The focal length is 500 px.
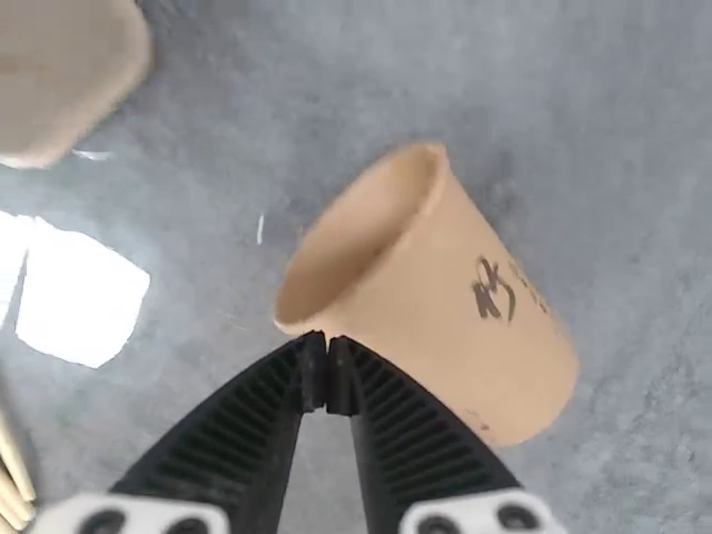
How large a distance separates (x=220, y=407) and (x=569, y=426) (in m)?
0.187

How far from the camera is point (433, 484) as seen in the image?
0.276ft

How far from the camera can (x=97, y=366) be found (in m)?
0.204

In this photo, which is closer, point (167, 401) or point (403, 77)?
point (403, 77)

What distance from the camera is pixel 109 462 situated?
0.215 meters

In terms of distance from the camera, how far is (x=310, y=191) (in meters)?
0.194

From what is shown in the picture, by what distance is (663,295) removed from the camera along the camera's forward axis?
22.0 centimetres

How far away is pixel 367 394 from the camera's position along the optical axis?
0.108 m

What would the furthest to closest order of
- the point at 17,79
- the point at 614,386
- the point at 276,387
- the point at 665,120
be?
the point at 614,386, the point at 665,120, the point at 17,79, the point at 276,387

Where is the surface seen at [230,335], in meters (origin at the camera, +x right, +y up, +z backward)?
(-0.056, -0.028, -0.206)

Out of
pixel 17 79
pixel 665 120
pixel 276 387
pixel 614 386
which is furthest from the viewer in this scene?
pixel 614 386

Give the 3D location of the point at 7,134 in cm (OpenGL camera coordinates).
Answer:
(-12.8, 4.7, -17.8)

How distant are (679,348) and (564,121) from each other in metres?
0.118

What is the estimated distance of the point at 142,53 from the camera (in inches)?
6.91

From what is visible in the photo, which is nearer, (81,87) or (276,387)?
(276,387)

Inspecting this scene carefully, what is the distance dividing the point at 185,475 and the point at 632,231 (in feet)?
0.643

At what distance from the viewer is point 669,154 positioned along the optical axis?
20.3cm

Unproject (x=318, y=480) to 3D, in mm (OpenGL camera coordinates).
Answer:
(-22, -96, -228)

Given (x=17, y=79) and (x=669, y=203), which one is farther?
(x=669, y=203)

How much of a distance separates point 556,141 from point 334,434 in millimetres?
154

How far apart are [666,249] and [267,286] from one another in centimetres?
16.9

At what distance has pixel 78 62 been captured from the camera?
0.174 metres

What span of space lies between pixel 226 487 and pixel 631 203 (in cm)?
19.2
